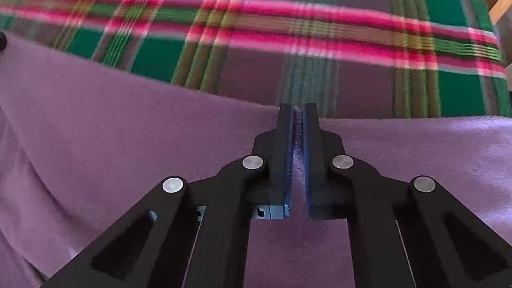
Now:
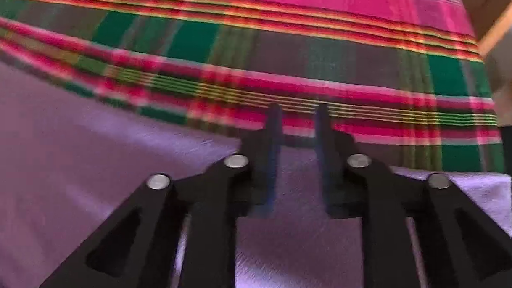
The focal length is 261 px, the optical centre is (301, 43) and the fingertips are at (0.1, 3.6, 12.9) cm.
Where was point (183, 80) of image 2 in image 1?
[183, 11]
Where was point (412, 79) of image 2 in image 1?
[406, 6]
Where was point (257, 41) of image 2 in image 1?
out of view
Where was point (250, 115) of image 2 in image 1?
[244, 34]
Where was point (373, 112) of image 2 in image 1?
[364, 33]
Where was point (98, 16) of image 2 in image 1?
out of view
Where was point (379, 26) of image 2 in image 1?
out of view
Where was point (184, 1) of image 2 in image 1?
out of view
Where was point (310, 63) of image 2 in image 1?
out of view
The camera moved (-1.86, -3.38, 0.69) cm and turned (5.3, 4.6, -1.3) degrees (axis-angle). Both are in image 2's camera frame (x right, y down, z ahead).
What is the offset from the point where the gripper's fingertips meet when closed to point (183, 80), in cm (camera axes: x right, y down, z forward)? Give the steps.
Match in image 1: (183, 11)
Lens distortion: too large to triangulate
Estimated depth ≈ 15.6 cm
Right of the camera ≈ -7.7 cm
Down from the camera ≈ 2.4 cm
From the fingertips = (right, down, depth) − fingertips = (-7.7, 2.4, 15.6) − (0.1, 3.6, 12.9) = (-7.8, -1.2, 2.7) cm
Is that point where the fingertips would close? no
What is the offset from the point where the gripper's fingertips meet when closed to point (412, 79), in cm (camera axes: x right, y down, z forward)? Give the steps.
Match in image 1: (406, 6)
Lens distortion: too large to triangulate
Estimated depth ≈ 17.3 cm
Right of the camera ≈ 7.9 cm
Down from the camera ≈ 2.6 cm
From the fingertips = (right, down, depth) − fingertips = (7.9, 2.6, 17.3) − (0.1, 3.6, 12.9) = (7.8, -1.0, 4.4) cm
Is that point where the fingertips would close? no
